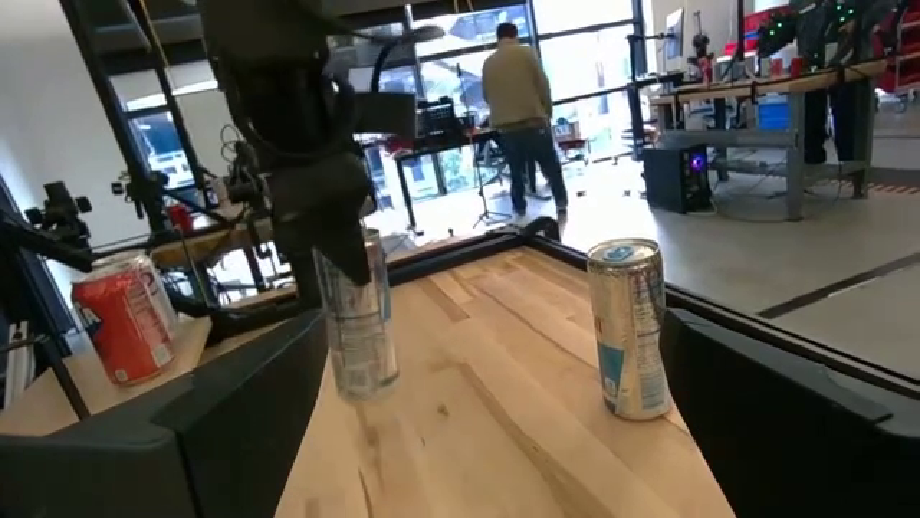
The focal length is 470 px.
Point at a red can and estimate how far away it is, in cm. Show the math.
Pixel: (125, 325)
Endpoints: (99, 270), (150, 376)
Apparent size = √((150 - 99)² + (376 - 270)²) = 118 px
Real size ≈ 12.5 cm
Depth = focal length · real size / apparent size = 470 · 12.5 / 118 = 49.8 cm
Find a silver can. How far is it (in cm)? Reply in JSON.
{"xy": [624, 259], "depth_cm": 32.7}
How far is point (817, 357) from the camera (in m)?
0.373
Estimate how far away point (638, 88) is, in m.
4.062
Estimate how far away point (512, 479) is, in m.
0.336
